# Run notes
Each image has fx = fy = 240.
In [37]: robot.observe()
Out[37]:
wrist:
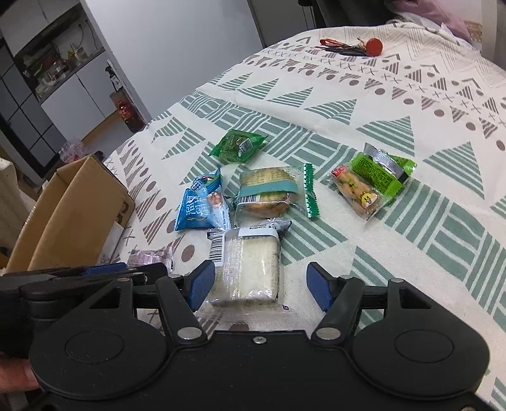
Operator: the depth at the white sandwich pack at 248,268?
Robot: 15.7 centimeters
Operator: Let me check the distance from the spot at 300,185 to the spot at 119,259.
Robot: 22.6 centimeters
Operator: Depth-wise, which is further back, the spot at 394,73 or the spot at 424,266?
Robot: the spot at 394,73
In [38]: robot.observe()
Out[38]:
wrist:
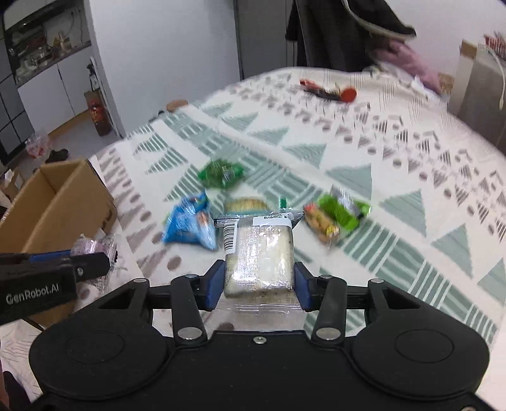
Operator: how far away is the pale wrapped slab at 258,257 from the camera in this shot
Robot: 13.4 centimeters
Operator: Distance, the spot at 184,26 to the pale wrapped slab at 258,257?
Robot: 154.3 centimeters
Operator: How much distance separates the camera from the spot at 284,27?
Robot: 106.9 centimeters
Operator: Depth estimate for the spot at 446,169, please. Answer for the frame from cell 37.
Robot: 17.0 centimeters
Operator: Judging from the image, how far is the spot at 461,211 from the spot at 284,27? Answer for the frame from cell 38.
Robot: 133.9 centimeters
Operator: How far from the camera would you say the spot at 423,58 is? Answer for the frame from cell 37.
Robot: 30.9 centimeters
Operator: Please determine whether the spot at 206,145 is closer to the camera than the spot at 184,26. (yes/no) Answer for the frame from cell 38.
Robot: yes
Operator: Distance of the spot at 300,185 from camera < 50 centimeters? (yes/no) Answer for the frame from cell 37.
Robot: yes
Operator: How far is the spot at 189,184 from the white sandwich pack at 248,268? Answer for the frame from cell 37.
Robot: 16.6 centimeters
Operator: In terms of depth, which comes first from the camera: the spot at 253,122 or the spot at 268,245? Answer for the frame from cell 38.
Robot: the spot at 268,245
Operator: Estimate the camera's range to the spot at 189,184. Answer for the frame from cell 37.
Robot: 28.4 centimeters
